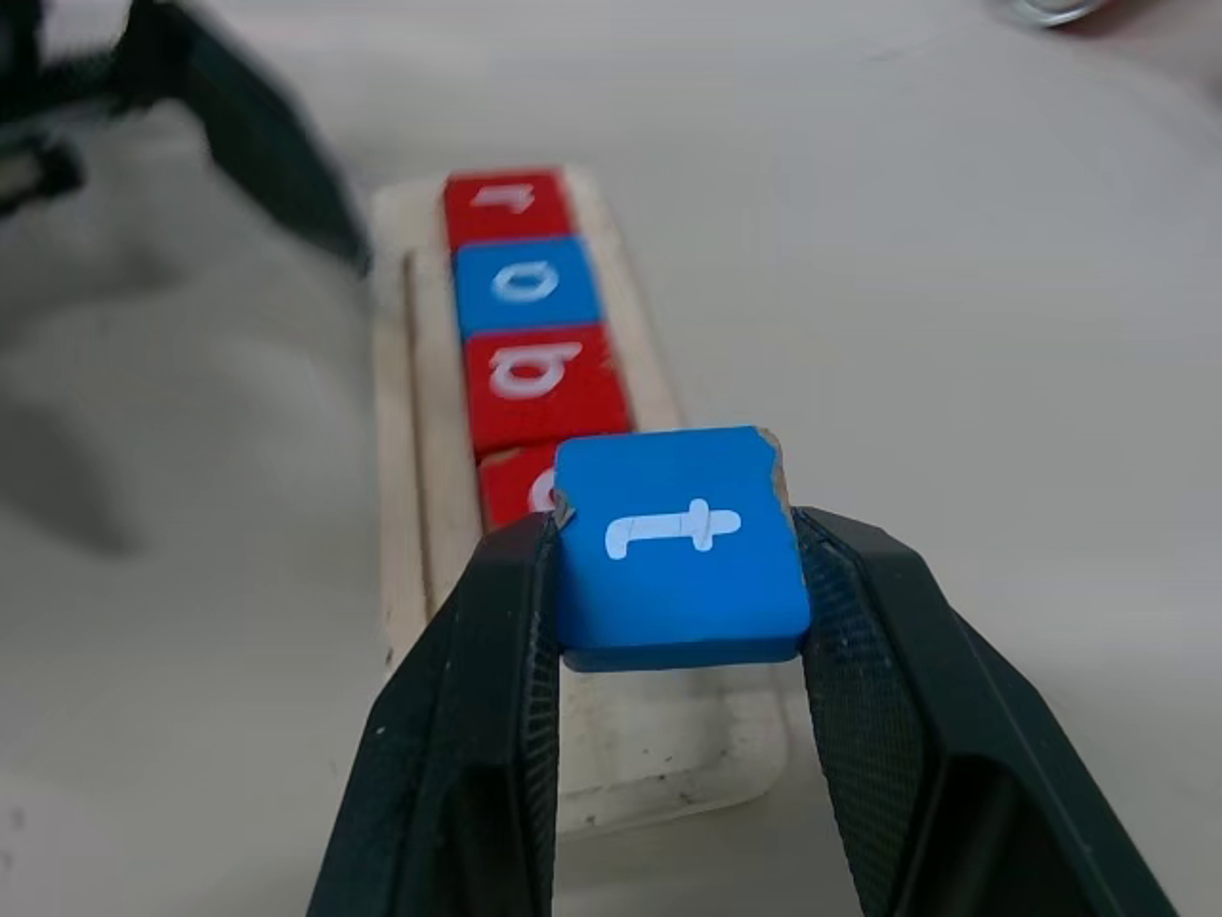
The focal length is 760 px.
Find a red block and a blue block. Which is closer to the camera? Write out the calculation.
Red block: at (541, 386), depth ≈ 15.3 cm
Blue block: at (680, 564), depth ≈ 8.9 cm
Compare the depths: 8.9 < 15.3
Closer to the camera: blue block
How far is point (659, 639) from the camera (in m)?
0.084
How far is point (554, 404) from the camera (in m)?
0.149
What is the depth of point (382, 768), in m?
0.060
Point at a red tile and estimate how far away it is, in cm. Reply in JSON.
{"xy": [516, 478], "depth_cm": 13.8}
